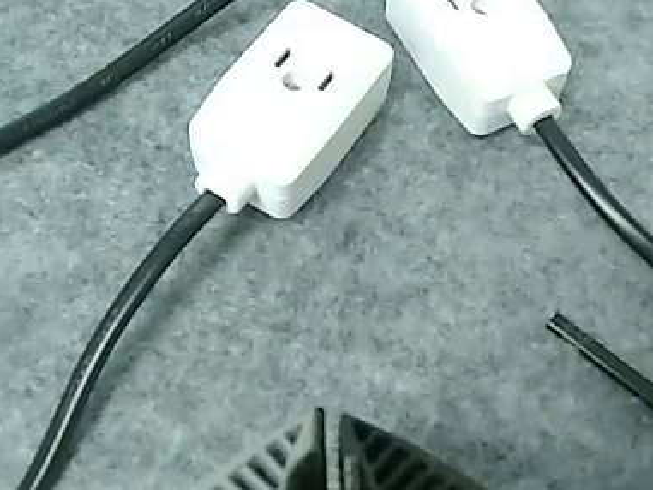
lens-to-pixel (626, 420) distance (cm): 17
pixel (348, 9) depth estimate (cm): 23
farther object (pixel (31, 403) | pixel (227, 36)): pixel (227, 36)
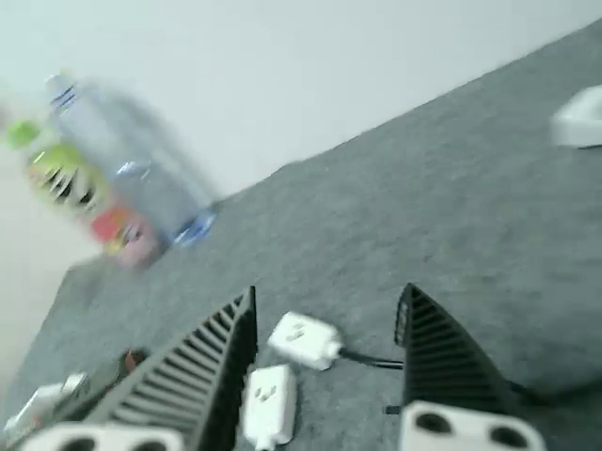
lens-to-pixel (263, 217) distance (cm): 47
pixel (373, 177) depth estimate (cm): 43
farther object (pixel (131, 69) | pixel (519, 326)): pixel (131, 69)
